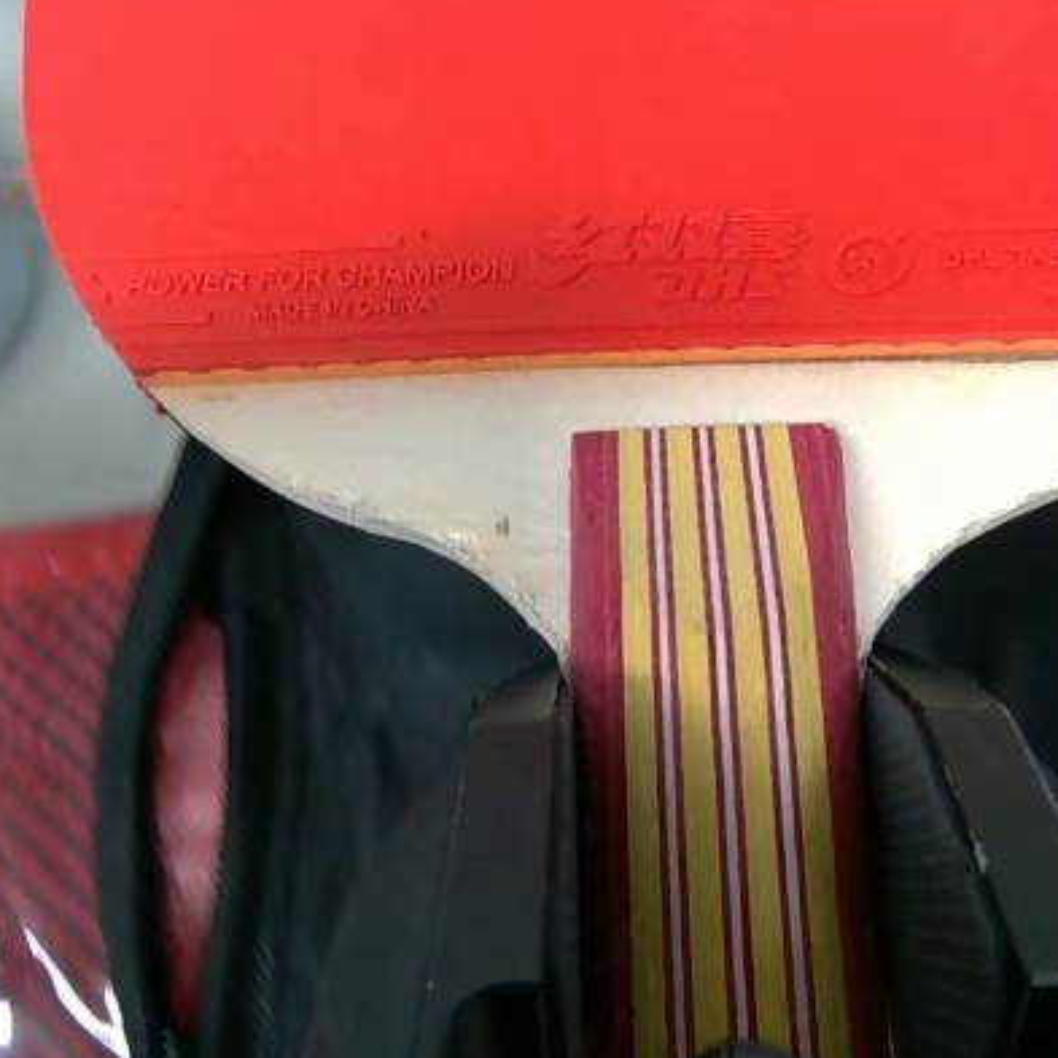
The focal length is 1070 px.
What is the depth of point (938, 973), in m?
0.069
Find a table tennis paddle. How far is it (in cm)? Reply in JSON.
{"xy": [903, 227], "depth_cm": 10.2}
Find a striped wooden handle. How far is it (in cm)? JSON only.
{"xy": [712, 563], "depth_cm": 9.1}
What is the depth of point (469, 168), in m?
0.104
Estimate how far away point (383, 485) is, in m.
0.103
